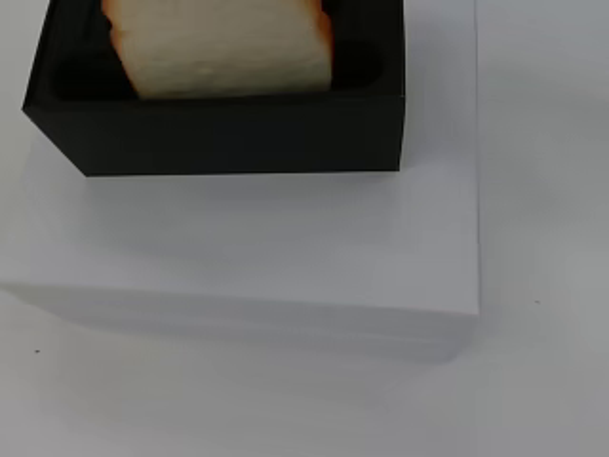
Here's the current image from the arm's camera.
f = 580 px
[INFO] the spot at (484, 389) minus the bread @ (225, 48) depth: 11 centimetres
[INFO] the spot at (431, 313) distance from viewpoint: 31 centimetres
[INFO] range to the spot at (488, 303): 41 centimetres
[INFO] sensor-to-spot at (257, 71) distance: 29 centimetres
